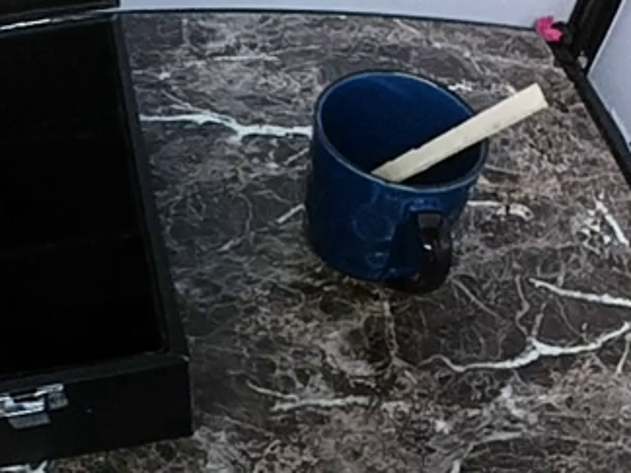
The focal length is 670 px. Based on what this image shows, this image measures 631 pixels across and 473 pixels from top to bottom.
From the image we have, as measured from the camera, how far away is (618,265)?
409mm

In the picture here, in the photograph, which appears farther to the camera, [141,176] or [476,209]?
[476,209]

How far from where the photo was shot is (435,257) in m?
0.295

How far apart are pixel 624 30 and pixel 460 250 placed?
0.345 meters

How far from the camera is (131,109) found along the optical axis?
32.1 centimetres

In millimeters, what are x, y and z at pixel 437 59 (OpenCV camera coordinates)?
(98, -142, 517)

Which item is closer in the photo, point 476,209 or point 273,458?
point 273,458

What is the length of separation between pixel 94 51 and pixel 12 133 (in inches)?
2.81

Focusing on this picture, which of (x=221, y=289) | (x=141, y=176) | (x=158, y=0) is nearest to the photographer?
(x=141, y=176)

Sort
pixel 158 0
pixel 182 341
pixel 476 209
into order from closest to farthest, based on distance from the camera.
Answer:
1. pixel 182 341
2. pixel 476 209
3. pixel 158 0

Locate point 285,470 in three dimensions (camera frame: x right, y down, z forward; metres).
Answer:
(-0.013, 0.108, 0.296)

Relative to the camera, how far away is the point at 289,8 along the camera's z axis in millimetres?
558

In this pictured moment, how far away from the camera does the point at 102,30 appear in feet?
1.240

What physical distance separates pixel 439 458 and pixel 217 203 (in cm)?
19.1

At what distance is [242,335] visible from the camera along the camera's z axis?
1.105 ft

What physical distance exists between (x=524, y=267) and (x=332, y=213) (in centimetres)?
13.6

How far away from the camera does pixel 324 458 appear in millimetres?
303

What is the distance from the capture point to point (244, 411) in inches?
12.26

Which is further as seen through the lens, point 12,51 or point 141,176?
point 12,51

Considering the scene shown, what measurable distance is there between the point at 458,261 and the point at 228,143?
16.1cm

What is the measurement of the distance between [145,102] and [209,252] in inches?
5.27

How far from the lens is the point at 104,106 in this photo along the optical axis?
0.347m

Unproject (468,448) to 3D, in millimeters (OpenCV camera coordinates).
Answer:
(77, 105, 316)
